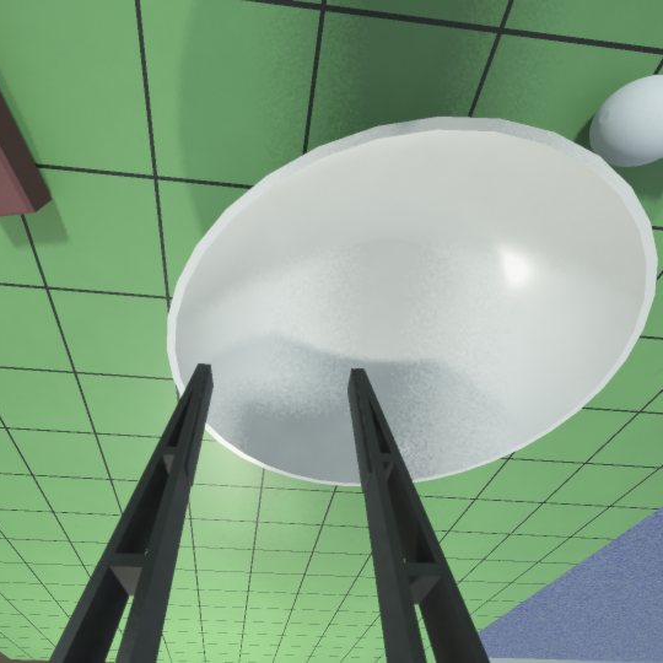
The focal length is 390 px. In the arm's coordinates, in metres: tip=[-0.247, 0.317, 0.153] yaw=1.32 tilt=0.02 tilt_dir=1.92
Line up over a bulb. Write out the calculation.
Bulb: pixel (656, 123)
Going straight down, the gripper lands at: (281, 255)
Gap right in the image ≈ 0.111 m
Gap up in the image ≈ 0.056 m
Image right, in the arm's axes = (cos(yaw), sin(yaw)) = (cos(1.32), sin(1.32)) = (0.248, 0.969)
Image up, in the arm's axes = (-sin(yaw), cos(yaw)) = (-0.969, 0.248)
Move = gap right × image right + gap up × image up = 0.111 × (0.248, 0.969) + 0.056 × (-0.969, 0.248) = (-0.027, 0.121) m
Target = tip + move = (-0.247, 0.317) + (-0.027, 0.121) = (-0.274, 0.438) m
Length of the move = √((-0.027)² + 0.121²) = 0.124 m
Lined up before the move (within 0.02 m)? 0.124 ≥ 0.02, so no
